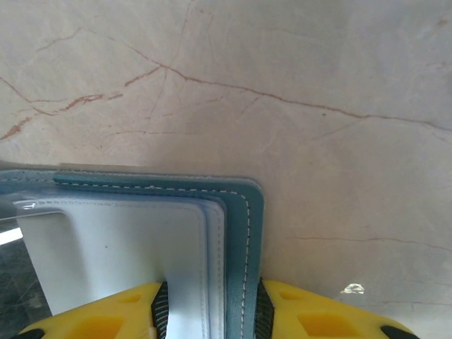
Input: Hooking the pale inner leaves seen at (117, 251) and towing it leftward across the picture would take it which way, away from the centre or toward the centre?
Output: away from the centre
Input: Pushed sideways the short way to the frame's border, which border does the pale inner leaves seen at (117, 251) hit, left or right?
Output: left
